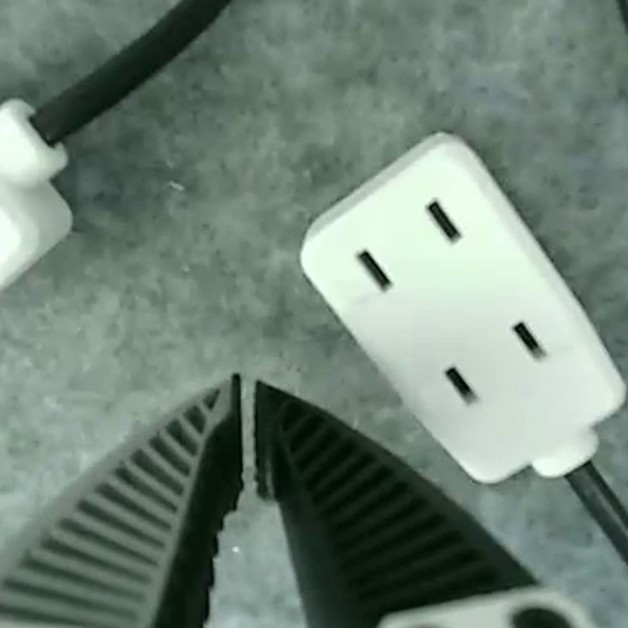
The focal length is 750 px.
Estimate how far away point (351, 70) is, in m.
0.120
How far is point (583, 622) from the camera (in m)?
0.073
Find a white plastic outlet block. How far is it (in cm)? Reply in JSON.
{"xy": [464, 311], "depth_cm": 10.9}
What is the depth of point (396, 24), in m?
0.118
